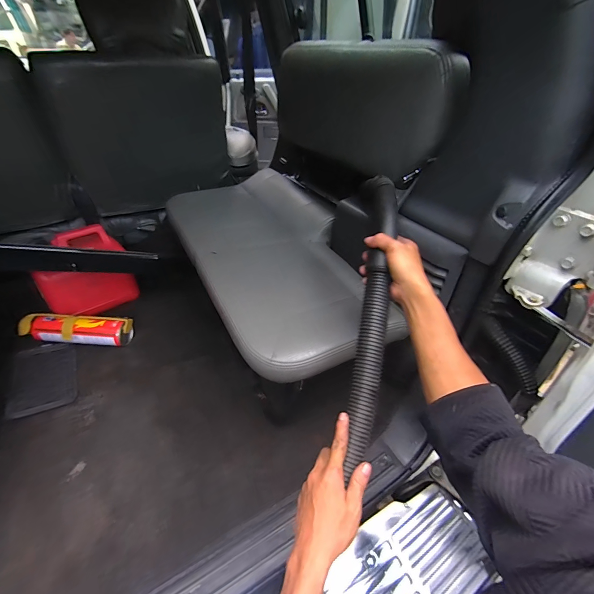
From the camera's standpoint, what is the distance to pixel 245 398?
78.3cm

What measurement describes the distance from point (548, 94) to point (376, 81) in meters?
0.34

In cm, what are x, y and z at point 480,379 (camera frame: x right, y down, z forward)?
(22.1, 9.9, 38.0)

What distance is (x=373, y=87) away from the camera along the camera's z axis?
25.94 inches

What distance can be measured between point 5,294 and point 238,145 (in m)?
0.95

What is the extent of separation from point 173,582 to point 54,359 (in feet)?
2.14

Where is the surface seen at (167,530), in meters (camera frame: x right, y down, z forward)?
(-0.230, 0.415, 0.560)

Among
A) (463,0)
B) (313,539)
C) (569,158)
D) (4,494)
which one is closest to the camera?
(313,539)

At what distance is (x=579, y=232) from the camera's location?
1.520 feet

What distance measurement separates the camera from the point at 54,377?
0.82 metres

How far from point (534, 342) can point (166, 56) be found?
3.930ft

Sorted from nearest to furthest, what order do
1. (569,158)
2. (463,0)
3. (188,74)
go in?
(569,158) < (463,0) < (188,74)

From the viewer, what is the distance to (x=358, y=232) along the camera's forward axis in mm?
727

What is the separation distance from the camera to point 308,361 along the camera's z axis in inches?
20.07

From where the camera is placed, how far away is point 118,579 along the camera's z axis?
50.3cm

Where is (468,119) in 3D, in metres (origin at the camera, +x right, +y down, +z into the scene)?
(0.282, -0.291, 0.518)

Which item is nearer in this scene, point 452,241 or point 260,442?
point 452,241

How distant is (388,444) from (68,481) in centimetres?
65.5

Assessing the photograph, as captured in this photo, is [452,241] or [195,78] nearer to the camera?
[452,241]

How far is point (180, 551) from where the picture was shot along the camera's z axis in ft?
1.77

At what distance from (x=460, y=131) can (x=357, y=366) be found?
43.7 centimetres

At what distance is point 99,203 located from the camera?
107.5 centimetres

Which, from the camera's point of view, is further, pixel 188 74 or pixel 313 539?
pixel 188 74
